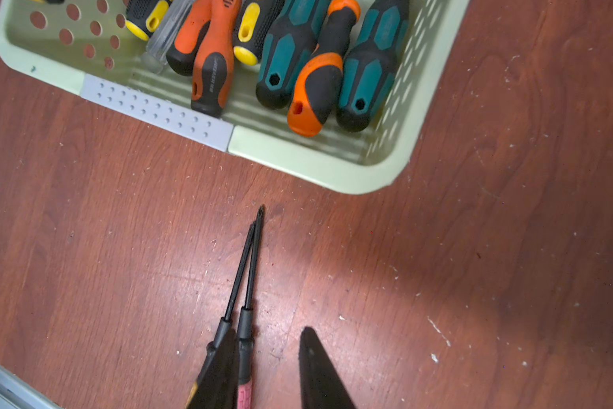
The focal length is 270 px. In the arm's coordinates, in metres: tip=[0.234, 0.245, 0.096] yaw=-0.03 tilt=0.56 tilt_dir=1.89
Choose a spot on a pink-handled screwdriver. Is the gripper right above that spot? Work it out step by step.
Pink-handled screwdriver: at (245, 400)
Going straight down, the gripper lands at: (303, 284)
Error right in the image ~ -0.034 m
Error up in the image ~ -0.066 m
Image right, in the arm's axes = (cos(yaw), sin(yaw)) = (cos(-0.03), sin(-0.03)) = (1.000, -0.030)
Image up, in the arm's axes = (-sin(yaw), cos(yaw)) = (0.030, 1.000)
Move = error right * image right + error up * image up = -0.034 * (1.000, -0.030) + (-0.066) * (0.030, 1.000) = (-0.036, -0.065) m
Target = tip + move = (0.234, 0.245) + (-0.036, -0.065) = (0.198, 0.180) m
Length of the move = sqrt((-0.036)**2 + (-0.065)**2) = 0.074 m
Lined up (within 0.02 m)? 0.074 >= 0.02, so no
